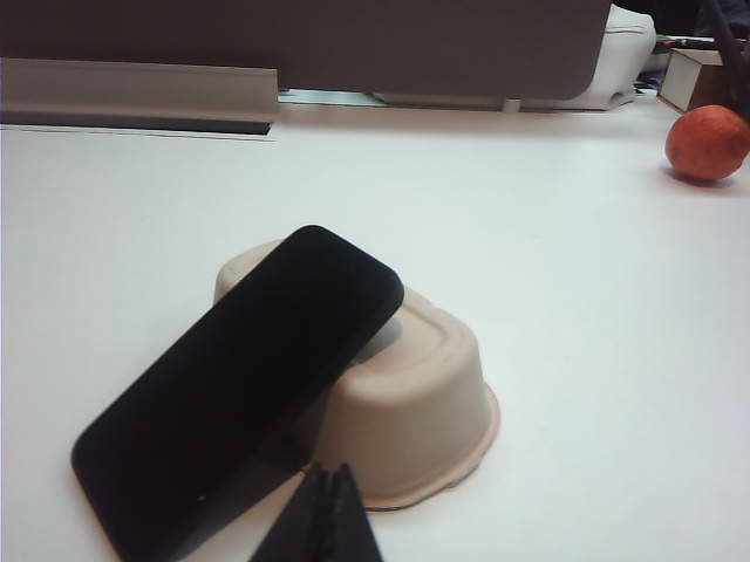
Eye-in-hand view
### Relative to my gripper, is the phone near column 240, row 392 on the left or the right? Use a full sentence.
In this image, the phone near column 240, row 392 sits on the gripper's left.

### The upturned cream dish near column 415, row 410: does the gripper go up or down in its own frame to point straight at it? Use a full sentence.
To aim directly at the upturned cream dish near column 415, row 410, the end effector must shift, in its own frame, down.

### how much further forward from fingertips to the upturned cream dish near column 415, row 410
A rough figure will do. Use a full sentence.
The along-axis distance from the fingertips to the upturned cream dish near column 415, row 410 works out to 11 centimeters.

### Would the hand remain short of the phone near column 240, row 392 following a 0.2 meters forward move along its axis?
no

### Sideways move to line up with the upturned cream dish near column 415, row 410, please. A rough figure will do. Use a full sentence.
I need to move sideways to line up with the upturned cream dish near column 415, row 410, and the move is 2 centimeters to the right.

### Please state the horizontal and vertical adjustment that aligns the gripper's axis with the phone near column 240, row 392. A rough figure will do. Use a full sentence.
The alignment correction needed for the phone near column 240, row 392 in the tool frame is 6 centimeters to the left and 8 centimeters down.

